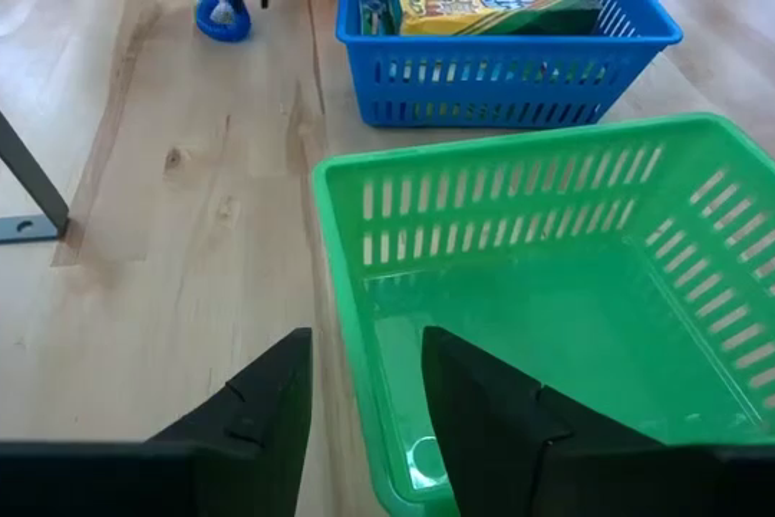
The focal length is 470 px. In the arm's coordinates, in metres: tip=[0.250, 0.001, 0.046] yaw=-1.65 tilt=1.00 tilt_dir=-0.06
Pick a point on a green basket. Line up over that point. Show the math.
Green basket: pixel (553, 289)
Going straight down, the gripper lands at: (369, 347)
Error right in the picture: about 0.079 m
Error up in the picture: about 0.053 m
Picture right, in the arm's axes = (cos(yaw), sin(yaw)) = (cos(-1.65), sin(-1.65)) = (-0.079, -0.997)
Picture up, in the arm's axes = (-sin(yaw), cos(yaw)) = (0.997, -0.079)
Move = error right * picture right + error up * picture up = 0.079 * (-0.079, -0.997) + 0.053 * (0.997, -0.079) = (0.047, -0.083) m
New position = tip + move = (0.250, 0.001) + (0.047, -0.083) = (0.297, -0.082) m
Length of the move = sqrt(0.047^2 + (-0.083)^2) = 0.095 m
Lined up before the move (within 0.02 m)? 0.095 >= 0.02, so no
